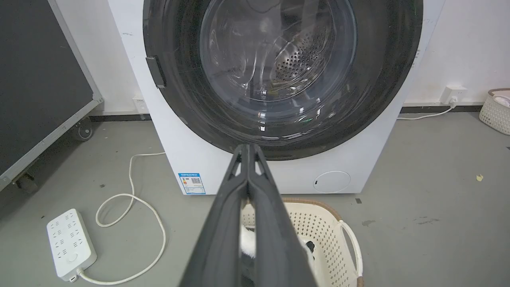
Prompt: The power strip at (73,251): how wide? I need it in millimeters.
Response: roughly 109 mm

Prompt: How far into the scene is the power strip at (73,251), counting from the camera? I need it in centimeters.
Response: roughly 53.5 cm

